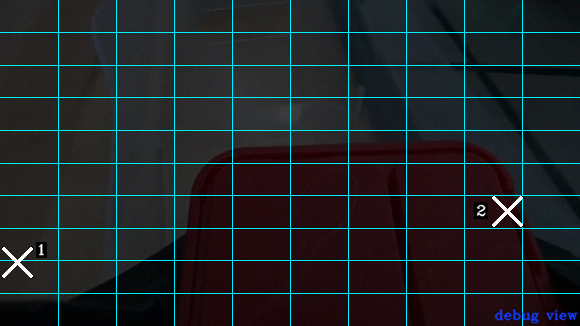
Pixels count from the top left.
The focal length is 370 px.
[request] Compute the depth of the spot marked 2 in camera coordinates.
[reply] About 70 mm from the camera.
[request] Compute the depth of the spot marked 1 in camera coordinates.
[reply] I'd estimate 170 mm.
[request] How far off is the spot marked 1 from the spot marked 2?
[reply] They're about 196 mm apart.
